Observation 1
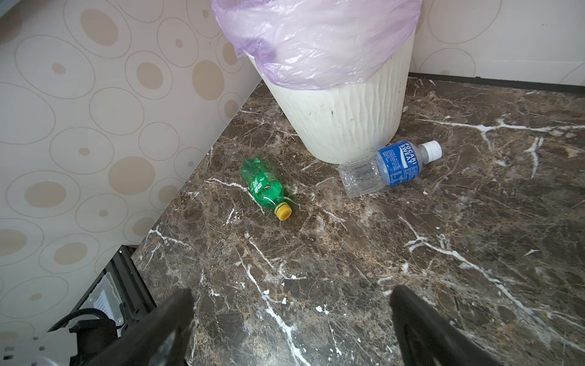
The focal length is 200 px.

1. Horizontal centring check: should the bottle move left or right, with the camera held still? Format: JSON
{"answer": "left"}
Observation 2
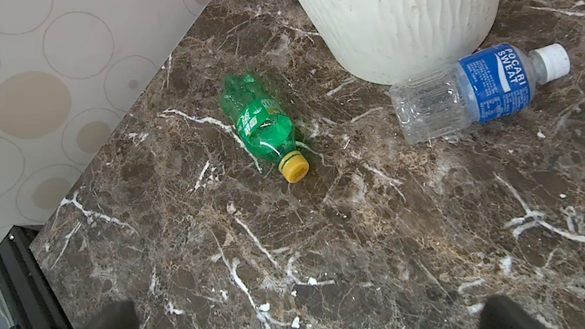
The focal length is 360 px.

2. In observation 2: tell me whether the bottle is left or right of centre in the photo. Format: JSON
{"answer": "right"}
